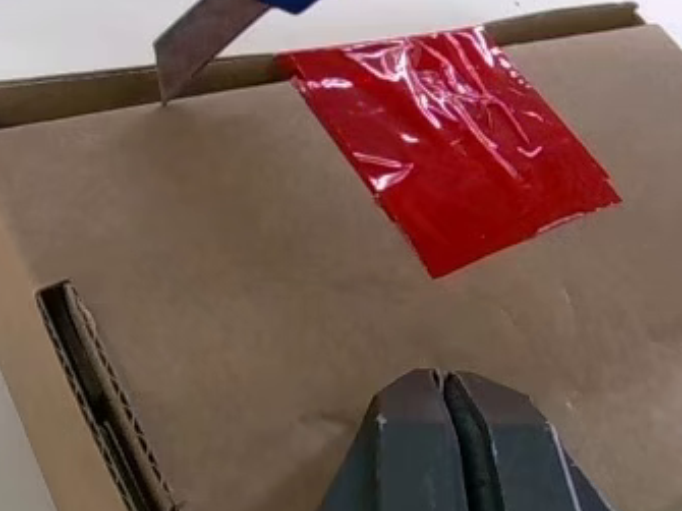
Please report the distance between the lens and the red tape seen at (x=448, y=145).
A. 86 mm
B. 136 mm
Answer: B
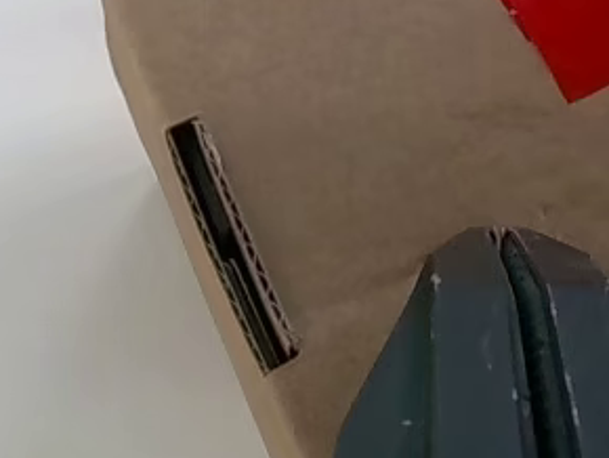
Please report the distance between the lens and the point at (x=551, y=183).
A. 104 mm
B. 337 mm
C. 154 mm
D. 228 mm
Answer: A
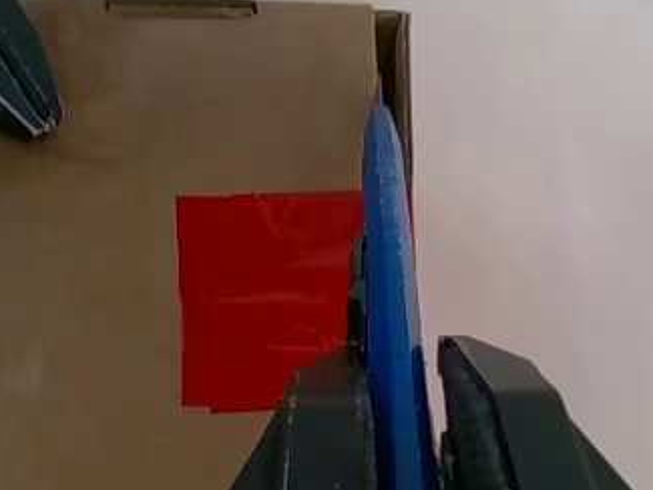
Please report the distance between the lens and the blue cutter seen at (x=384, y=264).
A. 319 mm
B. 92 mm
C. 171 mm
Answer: B
